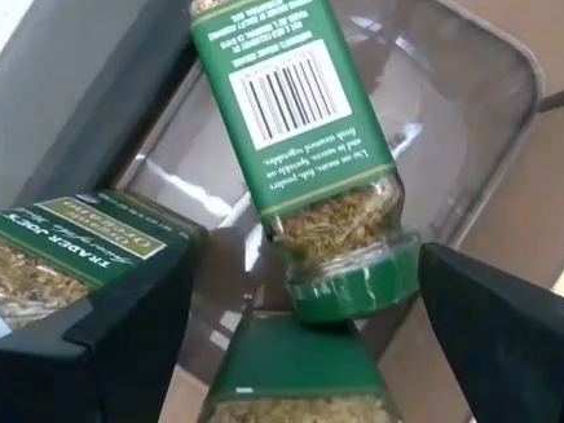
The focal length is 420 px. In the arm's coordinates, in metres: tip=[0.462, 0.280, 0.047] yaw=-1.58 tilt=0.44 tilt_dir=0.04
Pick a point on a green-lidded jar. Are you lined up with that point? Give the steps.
Green-lidded jar: pixel (322, 179)
Spot straight below the gripper: (301, 264)
Error right in the picture ≈ 0.006 m
Error up in the picture ≈ 0.023 m
Picture right, in the arm's axes = (cos(yaw), sin(yaw)) = (cos(-1.58), sin(-1.58)) = (-0.009, -1.000)
Picture up, in the arm's axes = (-sin(yaw), cos(yaw)) = (1.000, -0.009)
Move = error right × picture right + error up × picture up = 0.006 × (-0.009, -1.000) + 0.023 × (1.000, -0.009) = (0.023, -0.006) m
Goal = tip + move = (0.462, 0.280) + (0.023, -0.006) = (0.485, 0.274) m
Length of the move = √(0.023² + (-0.006)²) = 0.024 m
Lined up (within 0.02 m)? 0.024 ≥ 0.02, so no
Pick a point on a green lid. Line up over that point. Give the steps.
Green lid: pixel (346, 295)
Spot straight below the gripper: (301, 264)
Error right in the picture ≈ 0.012 m
Error up in the picture ≈ -0.009 m
Picture right, in the arm's axes = (cos(yaw), sin(yaw)) = (cos(-1.58), sin(-1.58)) = (-0.009, -1.000)
Picture up, in the arm's axes = (-sin(yaw), cos(yaw)) = (1.000, -0.009)
Move = error right × picture right + error up × picture up = 0.012 × (-0.009, -1.000) + (-0.009) × (1.000, -0.009) = (-0.009, -0.012) m
Goal = tip + move = (0.462, 0.280) + (-0.009, -0.012) = (0.453, 0.268) m
Length of the move = √((-0.009)² + (-0.012)²) = 0.015 m
Lined up before moving (within 0.02 m)? 0.015 < 0.02, so yes
